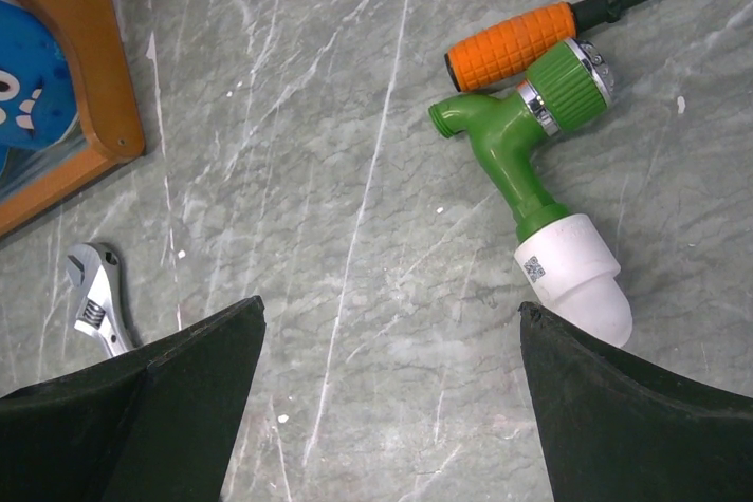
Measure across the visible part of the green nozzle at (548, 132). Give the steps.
Real size: about 6.4 cm
Opposite edges: (484, 169), (609, 98)
Size in the image = sqrt((609 - 484)^2 + (169 - 98)^2) = 144 px
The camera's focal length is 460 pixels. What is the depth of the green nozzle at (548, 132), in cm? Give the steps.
Depth = focal length * real size / size in the image = 460 * 6.4 / 144 = 20.4 cm
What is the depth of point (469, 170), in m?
0.26
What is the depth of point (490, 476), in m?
0.25
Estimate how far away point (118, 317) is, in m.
0.35
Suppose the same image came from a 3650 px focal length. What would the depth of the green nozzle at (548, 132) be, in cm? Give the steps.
Depth = focal length * real size / size in the image = 3650 * 6.4 / 144 = 162.2 cm
